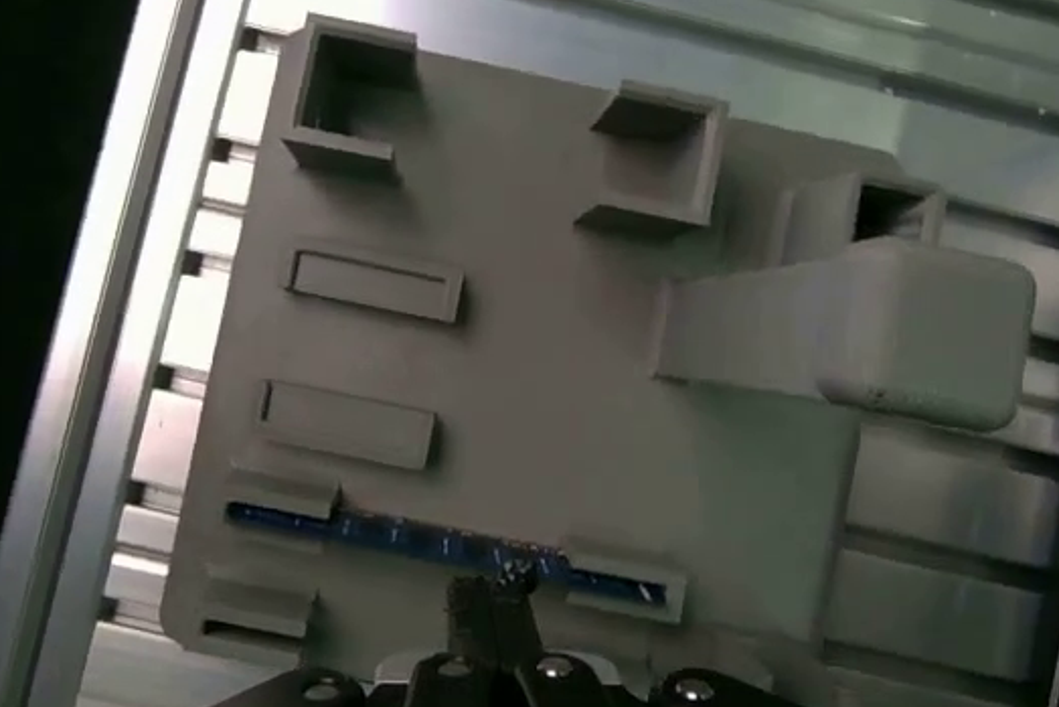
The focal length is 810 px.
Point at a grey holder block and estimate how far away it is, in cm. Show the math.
Location: (869, 327)
Edge pixels: (829, 400), (856, 243)
Size in the image = sqrt((856 - 829)**2 + (400 - 243)**2) = 159 px
Physical size ~ 2.8 cm
Depth = focal length * physical size / size in the image = 810 * 2.8 / 159 = 14.3 cm
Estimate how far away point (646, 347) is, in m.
0.267
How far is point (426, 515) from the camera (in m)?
0.264
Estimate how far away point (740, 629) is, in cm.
26.6
